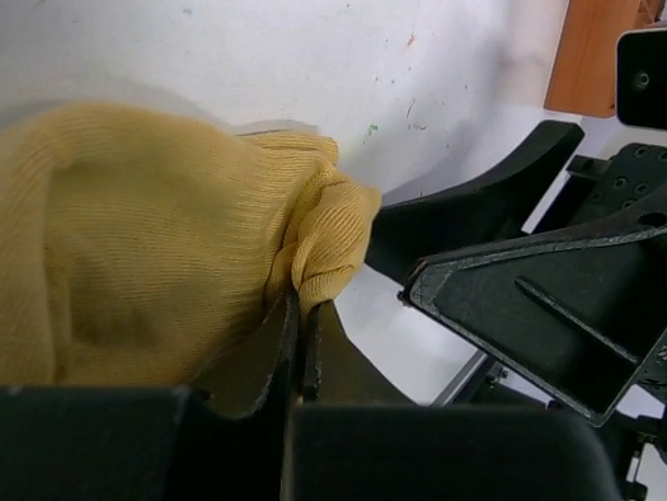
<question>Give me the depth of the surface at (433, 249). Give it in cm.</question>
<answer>20.1 cm</answer>
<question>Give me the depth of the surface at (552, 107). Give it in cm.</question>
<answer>41.0 cm</answer>
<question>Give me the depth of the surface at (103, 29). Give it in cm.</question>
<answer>9.1 cm</answer>
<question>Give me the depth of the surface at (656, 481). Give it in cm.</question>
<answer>38.3 cm</answer>
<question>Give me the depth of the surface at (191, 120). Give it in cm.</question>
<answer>10.7 cm</answer>
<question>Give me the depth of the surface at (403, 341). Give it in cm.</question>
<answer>28.9 cm</answer>
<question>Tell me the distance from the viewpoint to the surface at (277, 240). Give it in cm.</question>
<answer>14.0 cm</answer>
